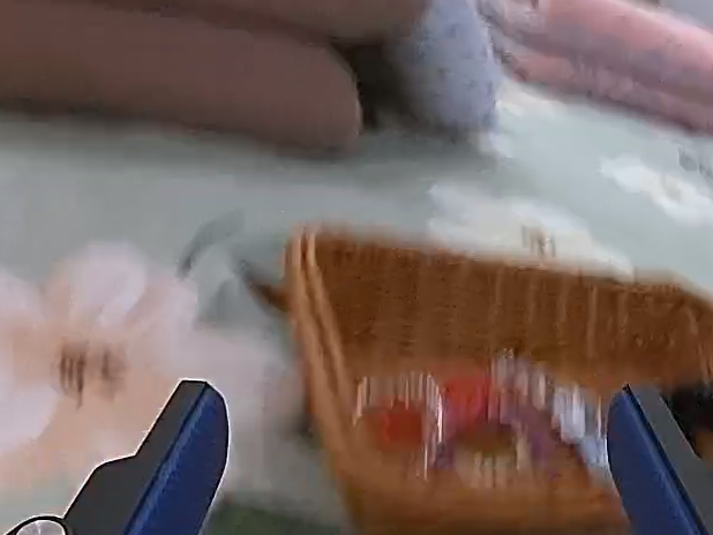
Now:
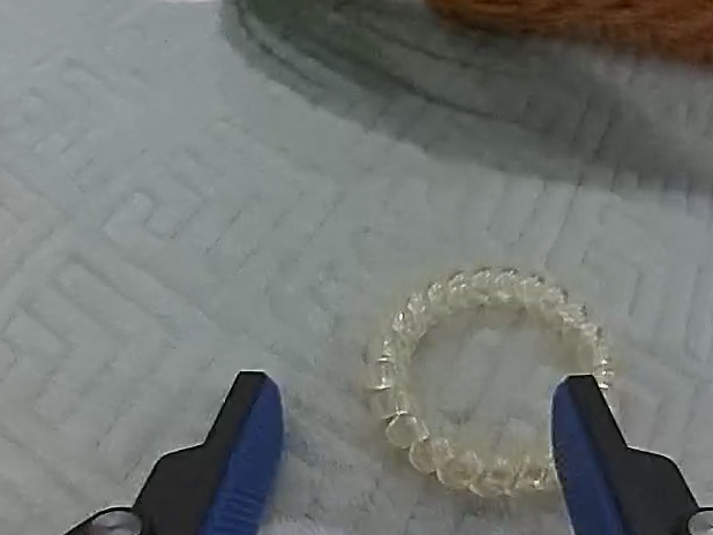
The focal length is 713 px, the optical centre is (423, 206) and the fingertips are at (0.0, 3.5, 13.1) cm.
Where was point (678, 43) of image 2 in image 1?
[563, 530]
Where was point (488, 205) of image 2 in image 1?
out of view
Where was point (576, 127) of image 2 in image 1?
out of view
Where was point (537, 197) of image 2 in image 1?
out of view
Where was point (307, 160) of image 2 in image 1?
out of view
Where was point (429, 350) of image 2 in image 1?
out of view
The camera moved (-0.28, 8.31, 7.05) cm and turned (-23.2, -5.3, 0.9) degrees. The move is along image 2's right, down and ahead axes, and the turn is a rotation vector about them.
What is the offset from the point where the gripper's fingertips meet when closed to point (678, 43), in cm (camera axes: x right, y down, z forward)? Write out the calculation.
Same point in image 1: (563, 530)
Lens distortion: too large to triangulate
Estimated depth ≈ 24.7 cm
Right of the camera ≈ 9.4 cm
Down from the camera ≈ -6.0 cm
Offset = (right, down, depth) - fingertips = (9.4, -6.0, 24.7) - (0.0, 3.5, 13.1) = (9.4, -9.5, 11.6) cm
Between the fingers? no
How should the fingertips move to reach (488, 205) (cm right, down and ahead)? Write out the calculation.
Same point in image 1: out of view, so can't triangulate
Estimated depth ≈ 17.8 cm
Right of the camera = (x - centre x) · depth / focal length = (488 - 423) · 17.8 / 713 = 1.6 cm
Down from the camera = (y - centre y) · depth / focal length = (205 - 206) · 17.8 / 713 = 0.0 cm
Offset = (right, down, depth) - fingertips = (1.6, 0.0, 17.8) - (0.0, 3.5, 13.1) = (1.6, -3.5, 4.7) cm
Between the fingers? no
